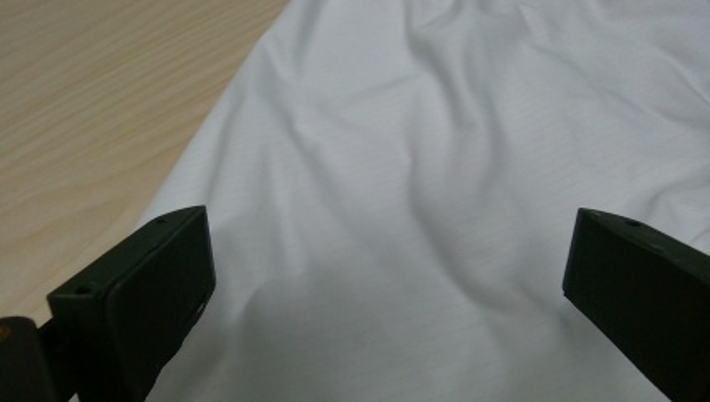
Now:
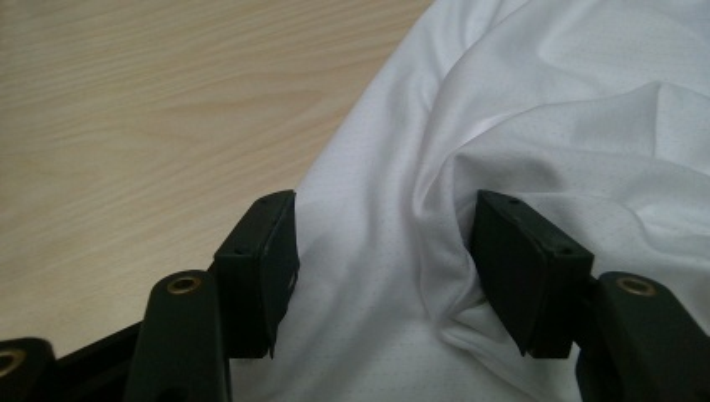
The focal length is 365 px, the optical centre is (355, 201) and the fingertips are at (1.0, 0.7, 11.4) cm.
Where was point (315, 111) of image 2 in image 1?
[120, 227]
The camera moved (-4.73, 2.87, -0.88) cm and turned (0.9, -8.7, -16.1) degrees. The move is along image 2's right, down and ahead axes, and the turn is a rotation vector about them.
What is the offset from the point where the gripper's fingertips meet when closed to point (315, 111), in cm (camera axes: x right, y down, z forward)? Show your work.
Match in image 1: (120, 227)
Lens distortion: small
Without the rotation = (120, 227) rotated by (-0.9, 8.7, 16.1) degrees = (192, 177)
Disparity in x = 192 - 315 = -123 px
Pixels from centre = 192 - 355 = -163 px
Depth = (focal length * move right - pixels from centre * move ahead) / disparity = (365 * (-4.73) - (-163) * (-0.88)) / (-123) = (-1726.45 - 143.44) / (-123) = -1869.89 / (-123) = 15.2 cm
Right of the camera = (x - centre x) * depth / focal length = (315 - 355) * 15.2 / 365 = -1.7 cm
Down from the camera = (y - centre y) * depth / focal length = (111 - 201) * 15.2 / 365 = -3.7 cm
Offset = (right, down, depth) - fingertips = (-1.7, -3.7, 15.2) - (1.0, 0.7, 11.4) = (-2.7, -4.4, 3.8) cm
Would the fingertips close on that exact spot? no
